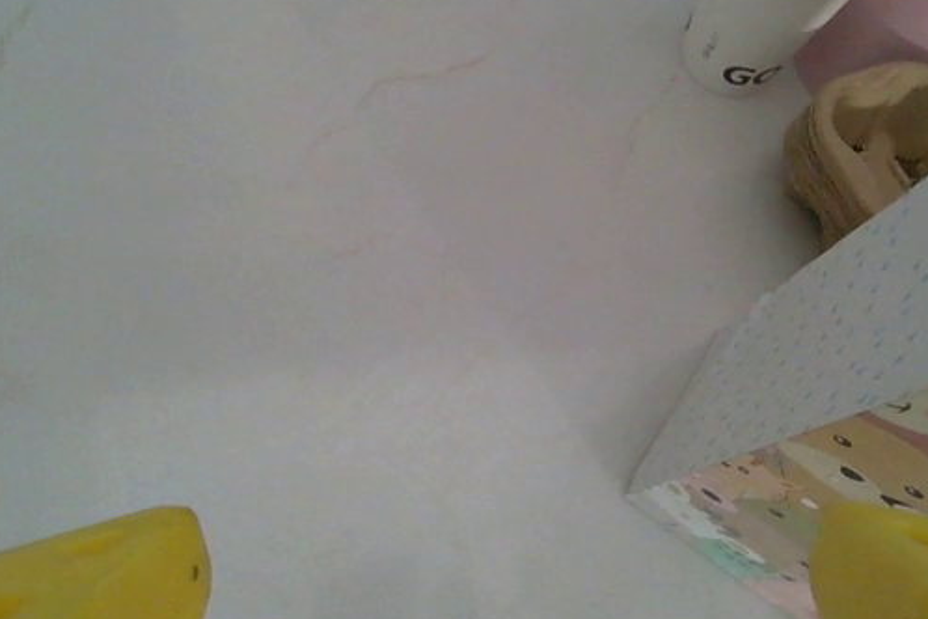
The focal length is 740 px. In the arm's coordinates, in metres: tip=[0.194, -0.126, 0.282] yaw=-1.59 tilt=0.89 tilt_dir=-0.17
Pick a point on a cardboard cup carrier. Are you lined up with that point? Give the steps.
Cardboard cup carrier: at (878, 140)
Spot straight below the gripper: (406, 588)
Offset right in the picture ≈ 0.265 m
Offset up in the picture ≈ 0.240 m
Picture right, in the arm's axes = (cos(yaw), sin(yaw)) = (cos(-1.59), sin(-1.59)) = (-0.019, -1.000)
Picture up, in the arm's axes = (-sin(yaw), cos(yaw)) = (1.000, -0.019)
Move = offset right * picture right + offset up * picture up = 0.265 * (-0.019, -1.000) + 0.240 * (1.000, -0.019) = (0.235, -0.270) m
Goal = tip + move = (0.194, -0.126) + (0.235, -0.270) = (0.429, -0.396) m
Distance to move = sqrt(0.235^2 + (-0.270)^2) = 0.358 m
Lined up (within 0.02 m)? 0.358 >= 0.02, so no
